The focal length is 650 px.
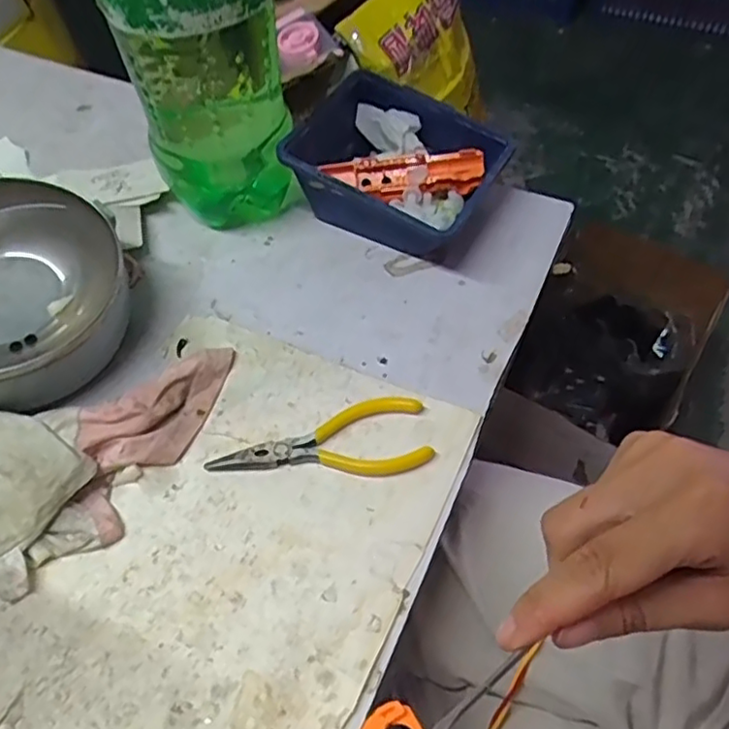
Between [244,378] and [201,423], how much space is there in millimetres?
40

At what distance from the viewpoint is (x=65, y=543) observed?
0.346 metres

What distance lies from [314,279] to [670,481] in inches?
11.86

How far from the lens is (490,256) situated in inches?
18.41

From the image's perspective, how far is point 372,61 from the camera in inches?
21.96

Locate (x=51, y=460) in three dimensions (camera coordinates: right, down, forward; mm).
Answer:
(-169, 52, 350)

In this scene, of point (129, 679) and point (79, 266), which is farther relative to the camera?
point (79, 266)

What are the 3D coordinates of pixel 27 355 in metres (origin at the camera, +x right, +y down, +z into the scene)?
(-0.202, -0.006, 0.387)

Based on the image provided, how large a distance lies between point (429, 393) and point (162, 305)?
19.5 cm

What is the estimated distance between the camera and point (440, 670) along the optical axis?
0.422 meters

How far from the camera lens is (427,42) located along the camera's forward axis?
582 mm

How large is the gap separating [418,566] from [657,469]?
15.9cm

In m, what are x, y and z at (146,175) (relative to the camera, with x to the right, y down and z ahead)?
(-0.170, -0.147, 0.505)

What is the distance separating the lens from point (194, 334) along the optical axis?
0.431 metres

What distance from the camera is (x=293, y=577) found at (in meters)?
0.338

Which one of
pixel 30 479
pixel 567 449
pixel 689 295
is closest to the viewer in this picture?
pixel 30 479

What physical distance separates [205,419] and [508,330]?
8.06 inches

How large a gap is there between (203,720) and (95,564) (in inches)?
3.96

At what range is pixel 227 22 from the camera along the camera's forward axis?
36.4 centimetres

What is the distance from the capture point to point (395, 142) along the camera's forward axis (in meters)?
0.481

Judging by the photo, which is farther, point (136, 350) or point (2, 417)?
point (136, 350)

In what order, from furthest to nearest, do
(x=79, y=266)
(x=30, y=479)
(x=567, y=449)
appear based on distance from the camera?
(x=567, y=449)
(x=79, y=266)
(x=30, y=479)

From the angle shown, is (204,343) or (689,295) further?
(689,295)
